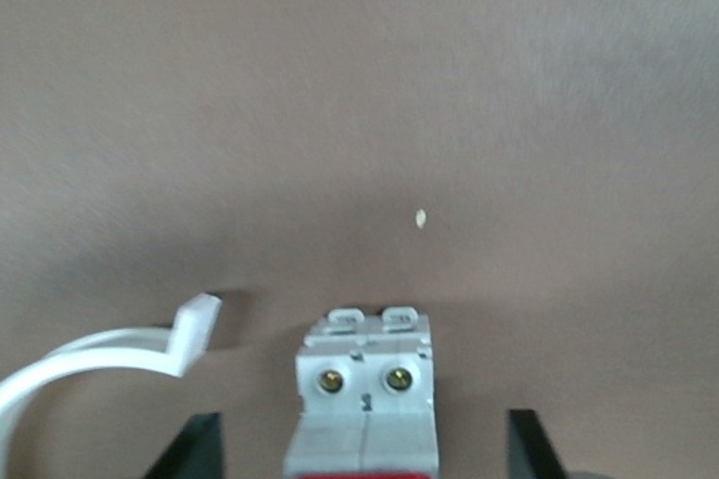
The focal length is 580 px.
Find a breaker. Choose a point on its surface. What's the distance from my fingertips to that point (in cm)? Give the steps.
Where the fingertips would meet: at (364, 429), depth ≈ 16.4 cm
Breaker: at (360, 466), depth ≈ 13.6 cm
Forward = object depth − fingertip depth = 13.6 − 16.4 = -2.8 cm
Right of the fingertips ≈ 0.1 cm
Down from the fingertips ≈ -0.1 cm
Total distance = √(forward² + right² + down²) = √((-2.8)² + 0.1² + (-0.1)²) = 2.8 cm
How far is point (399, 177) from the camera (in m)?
0.183
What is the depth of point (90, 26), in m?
0.178
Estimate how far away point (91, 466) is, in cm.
19.7
